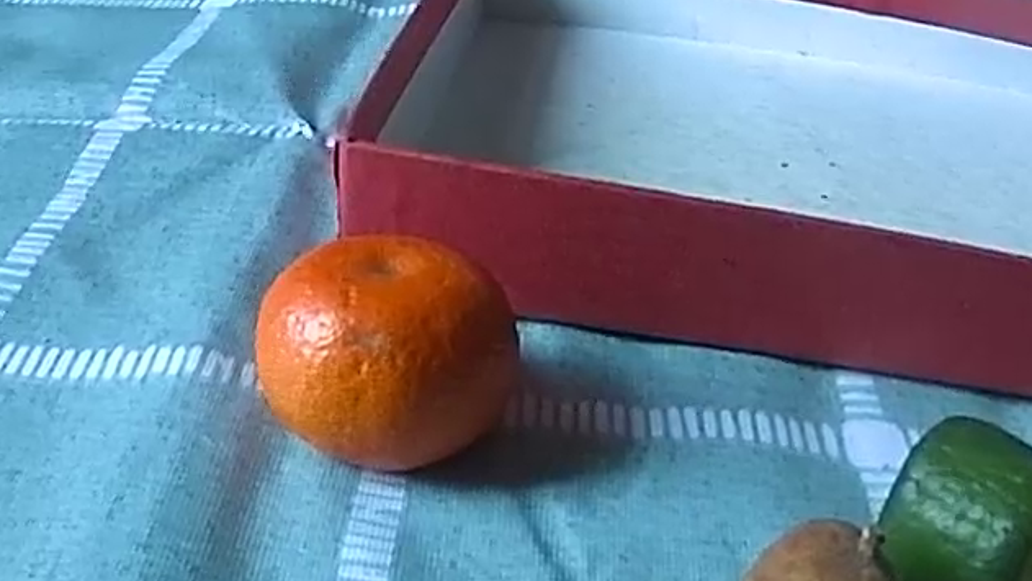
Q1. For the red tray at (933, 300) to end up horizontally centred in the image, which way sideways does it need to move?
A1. Left.

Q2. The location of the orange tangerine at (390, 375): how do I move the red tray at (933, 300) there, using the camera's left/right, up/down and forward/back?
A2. Left 10.4 cm, down 1.5 cm, back 2.6 cm.

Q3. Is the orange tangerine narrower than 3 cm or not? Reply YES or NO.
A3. NO.

